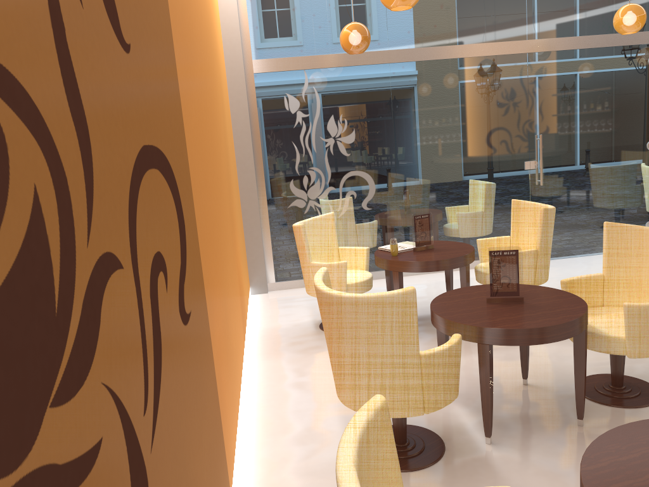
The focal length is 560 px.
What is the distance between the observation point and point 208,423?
7.08ft

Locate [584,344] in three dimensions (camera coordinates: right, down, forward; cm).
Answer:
(141, 55, 305)

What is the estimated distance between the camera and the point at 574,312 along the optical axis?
304cm

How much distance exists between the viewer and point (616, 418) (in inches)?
127

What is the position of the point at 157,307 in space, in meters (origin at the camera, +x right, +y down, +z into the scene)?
(-0.43, 0.17, 1.46)

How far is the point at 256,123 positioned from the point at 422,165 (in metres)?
1.99

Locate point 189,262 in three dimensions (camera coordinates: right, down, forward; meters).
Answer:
(-0.50, 0.07, 2.10)

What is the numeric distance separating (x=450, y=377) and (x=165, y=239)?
171 centimetres

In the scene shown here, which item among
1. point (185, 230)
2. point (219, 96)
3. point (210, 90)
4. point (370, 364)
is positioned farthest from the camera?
point (219, 96)

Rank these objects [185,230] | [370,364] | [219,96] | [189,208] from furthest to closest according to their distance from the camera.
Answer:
[219,96]
[370,364]
[189,208]
[185,230]

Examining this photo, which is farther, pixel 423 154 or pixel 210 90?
pixel 423 154

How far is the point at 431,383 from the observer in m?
2.71

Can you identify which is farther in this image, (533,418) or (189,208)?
(533,418)

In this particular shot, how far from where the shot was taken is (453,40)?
642 centimetres

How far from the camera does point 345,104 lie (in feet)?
21.0

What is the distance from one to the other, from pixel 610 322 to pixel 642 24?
3672mm

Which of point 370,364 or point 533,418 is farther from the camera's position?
point 533,418

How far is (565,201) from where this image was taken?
22.6 ft

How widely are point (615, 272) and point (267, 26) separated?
4.39 metres

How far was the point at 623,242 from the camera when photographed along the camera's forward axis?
12.1 feet

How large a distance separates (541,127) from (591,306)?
3.55 meters

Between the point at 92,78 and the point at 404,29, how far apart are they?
5.81 m

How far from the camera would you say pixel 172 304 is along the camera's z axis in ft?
5.46
